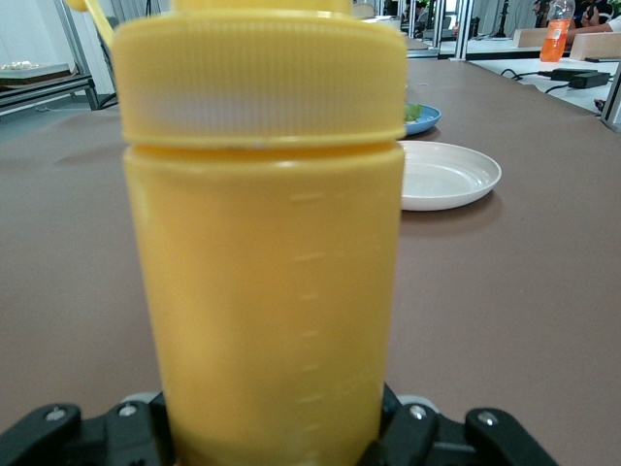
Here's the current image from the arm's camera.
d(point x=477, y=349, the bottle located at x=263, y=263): 21.1 centimeters
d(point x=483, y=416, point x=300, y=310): 7.0 centimeters
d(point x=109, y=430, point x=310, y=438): 5.5 centimeters
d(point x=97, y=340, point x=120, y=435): 19.1 centimeters
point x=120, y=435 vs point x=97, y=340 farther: Point x=97, y=340
